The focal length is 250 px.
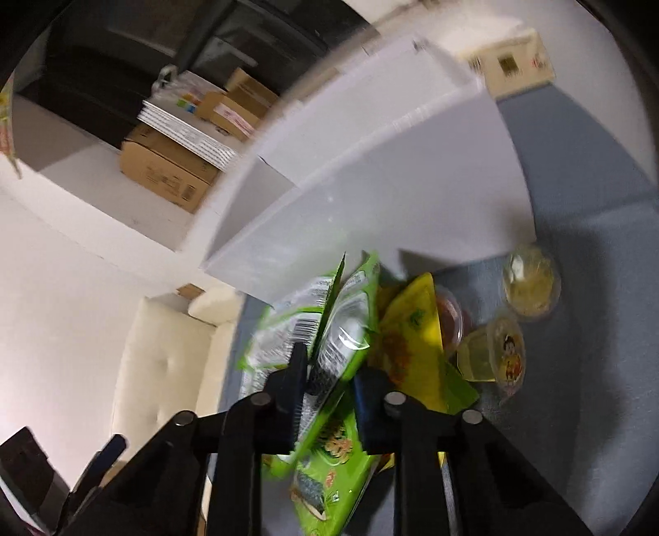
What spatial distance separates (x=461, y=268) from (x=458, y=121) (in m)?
0.118

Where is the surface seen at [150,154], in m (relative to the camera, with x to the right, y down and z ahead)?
(-0.602, -0.448, 0.630)

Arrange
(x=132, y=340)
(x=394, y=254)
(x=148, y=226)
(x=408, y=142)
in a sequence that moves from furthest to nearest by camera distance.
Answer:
1. (x=132, y=340)
2. (x=148, y=226)
3. (x=394, y=254)
4. (x=408, y=142)

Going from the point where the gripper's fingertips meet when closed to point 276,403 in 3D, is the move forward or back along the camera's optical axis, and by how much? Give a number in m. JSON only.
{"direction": "back", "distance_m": 0.049}

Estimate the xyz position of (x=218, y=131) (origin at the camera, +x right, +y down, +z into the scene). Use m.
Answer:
(-0.361, -0.521, 0.691)

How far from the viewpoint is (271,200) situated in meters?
0.346

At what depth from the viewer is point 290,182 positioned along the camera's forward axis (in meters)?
0.381

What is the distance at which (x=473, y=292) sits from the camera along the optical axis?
0.520ft

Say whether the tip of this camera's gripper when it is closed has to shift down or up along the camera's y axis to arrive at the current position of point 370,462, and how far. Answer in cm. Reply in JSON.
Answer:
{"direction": "down", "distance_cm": 5.2}

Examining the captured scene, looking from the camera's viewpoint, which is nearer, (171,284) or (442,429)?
(442,429)

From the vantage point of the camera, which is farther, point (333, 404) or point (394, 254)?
point (394, 254)

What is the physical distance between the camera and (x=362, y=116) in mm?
260

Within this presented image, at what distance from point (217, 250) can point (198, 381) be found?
45.87 inches

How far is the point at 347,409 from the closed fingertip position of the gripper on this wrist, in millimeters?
31

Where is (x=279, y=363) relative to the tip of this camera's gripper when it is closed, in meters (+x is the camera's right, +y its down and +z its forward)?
(-0.033, 0.018, 0.040)

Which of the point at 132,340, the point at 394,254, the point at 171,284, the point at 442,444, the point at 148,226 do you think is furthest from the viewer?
the point at 171,284

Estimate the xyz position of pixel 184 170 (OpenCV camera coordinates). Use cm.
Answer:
(-48.2, -39.3, 71.0)

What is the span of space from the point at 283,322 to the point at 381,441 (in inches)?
5.37

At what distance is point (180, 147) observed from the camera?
687 mm

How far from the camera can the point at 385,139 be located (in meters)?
0.098

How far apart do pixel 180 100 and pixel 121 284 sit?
1044 millimetres

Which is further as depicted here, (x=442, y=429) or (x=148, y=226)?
(x=148, y=226)

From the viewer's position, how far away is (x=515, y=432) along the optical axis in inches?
3.79

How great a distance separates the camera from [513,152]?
8.4 centimetres

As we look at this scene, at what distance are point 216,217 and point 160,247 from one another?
1.300ft

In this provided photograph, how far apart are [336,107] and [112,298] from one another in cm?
146.8

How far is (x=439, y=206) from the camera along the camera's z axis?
0.129 meters
